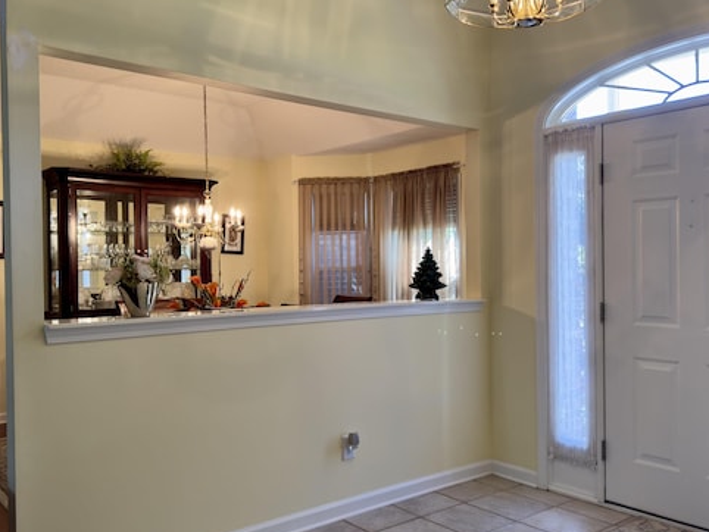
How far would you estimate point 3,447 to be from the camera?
480 cm

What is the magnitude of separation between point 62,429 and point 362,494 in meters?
1.72

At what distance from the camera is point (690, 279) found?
3.36 m

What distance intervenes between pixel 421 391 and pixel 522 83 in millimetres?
2028

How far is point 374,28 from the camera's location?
12.2 ft

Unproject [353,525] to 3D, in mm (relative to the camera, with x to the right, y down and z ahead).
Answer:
(-5, 1381, 3433)

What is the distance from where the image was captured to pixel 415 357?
3.94m

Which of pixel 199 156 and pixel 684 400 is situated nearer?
pixel 684 400

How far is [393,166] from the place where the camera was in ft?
19.8

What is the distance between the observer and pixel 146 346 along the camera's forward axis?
9.31 feet

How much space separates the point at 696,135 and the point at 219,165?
4.60 m

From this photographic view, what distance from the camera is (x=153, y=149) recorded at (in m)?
6.26

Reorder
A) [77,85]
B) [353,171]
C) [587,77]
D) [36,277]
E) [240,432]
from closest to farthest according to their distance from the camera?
[36,277] < [240,432] < [587,77] < [77,85] < [353,171]

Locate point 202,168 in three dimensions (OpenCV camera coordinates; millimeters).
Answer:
(-1558, -999, 6587)

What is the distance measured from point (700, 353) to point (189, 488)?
103 inches

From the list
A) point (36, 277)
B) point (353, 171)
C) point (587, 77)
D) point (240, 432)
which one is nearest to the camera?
point (36, 277)

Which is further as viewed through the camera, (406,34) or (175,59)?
(406,34)

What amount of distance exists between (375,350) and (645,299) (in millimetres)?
1495

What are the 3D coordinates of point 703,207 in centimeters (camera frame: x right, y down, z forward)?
(176, -29, 331)

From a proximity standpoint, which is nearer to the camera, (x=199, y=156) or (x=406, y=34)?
(x=406, y=34)

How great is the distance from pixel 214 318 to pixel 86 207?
3097 millimetres

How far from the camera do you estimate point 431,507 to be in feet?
12.1

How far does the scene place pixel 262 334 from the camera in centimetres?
324
